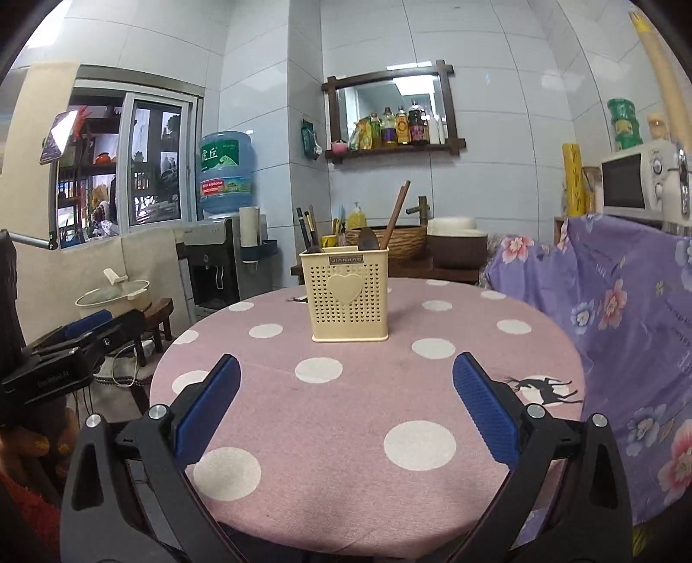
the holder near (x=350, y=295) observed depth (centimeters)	42.8
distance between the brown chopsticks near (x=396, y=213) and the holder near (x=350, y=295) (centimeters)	16.1
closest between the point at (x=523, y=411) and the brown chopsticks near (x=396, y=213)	point at (x=523, y=411)
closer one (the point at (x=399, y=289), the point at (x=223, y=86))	point at (x=399, y=289)
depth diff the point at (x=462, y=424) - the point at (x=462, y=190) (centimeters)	-101.1
